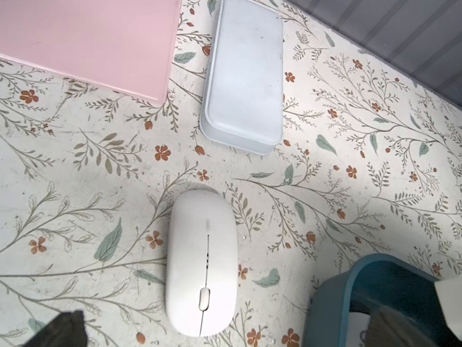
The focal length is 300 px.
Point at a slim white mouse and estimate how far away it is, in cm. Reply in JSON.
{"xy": [203, 227], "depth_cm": 24.7}
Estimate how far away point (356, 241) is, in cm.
33.3
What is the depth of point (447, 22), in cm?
47.2
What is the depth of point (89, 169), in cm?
26.6
